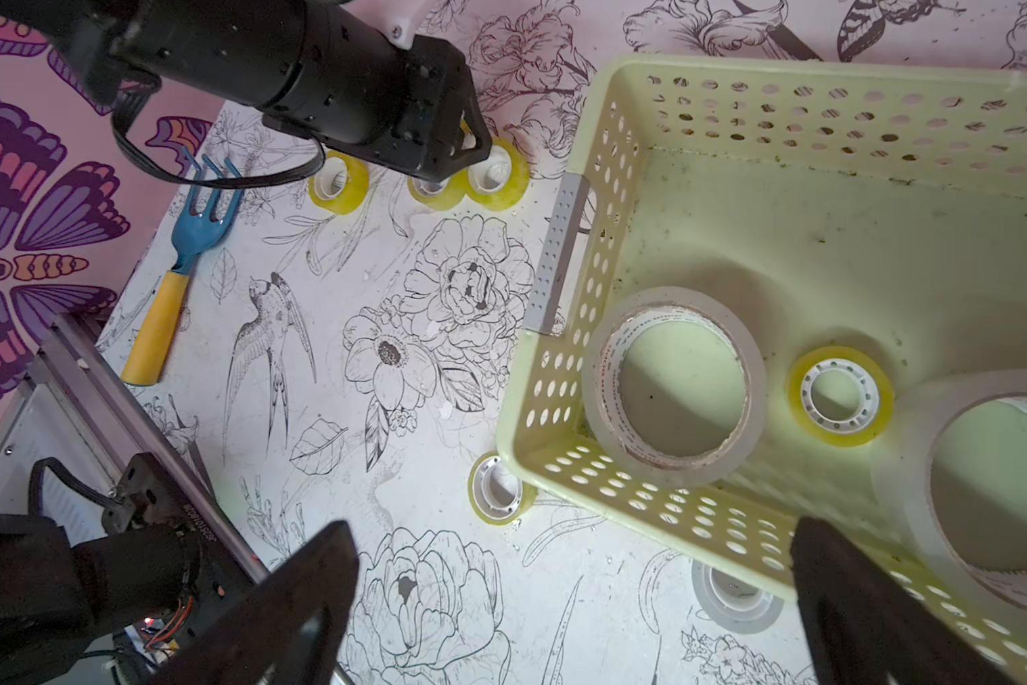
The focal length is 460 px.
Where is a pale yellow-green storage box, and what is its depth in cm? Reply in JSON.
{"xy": [960, 222], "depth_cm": 25.0}
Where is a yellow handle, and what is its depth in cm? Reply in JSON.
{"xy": [148, 355], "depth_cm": 42.2}
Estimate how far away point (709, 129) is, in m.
0.28
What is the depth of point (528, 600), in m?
0.29
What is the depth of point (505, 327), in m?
0.33
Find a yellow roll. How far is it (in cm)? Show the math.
Pixel: (852, 430)
Edges: (814, 436), (864, 354)
Size in pixels = √((864 - 814)² + (436 - 354)²) = 96 px
Physical size ≈ 4.8 cm
Depth = focal length × physical size / size in pixels = 460 × 4.8 / 96 = 23.0 cm
